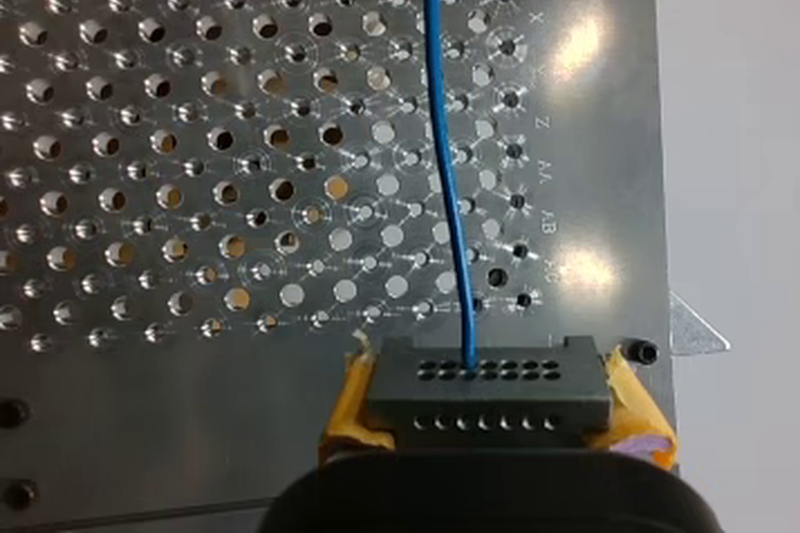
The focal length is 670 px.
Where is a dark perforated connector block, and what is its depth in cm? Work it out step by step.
Location: (532, 399)
Endpoints: (370, 391), (608, 391)
Size in the image = 608 − 370 = 238 px
Actual size ≈ 4.2 cm
Depth = focal length × actual size / size in the image = 670 × 4.2 / 238 = 11.8 cm
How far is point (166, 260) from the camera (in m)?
0.251
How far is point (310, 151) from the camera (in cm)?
25.6
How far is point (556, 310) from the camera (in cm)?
27.3
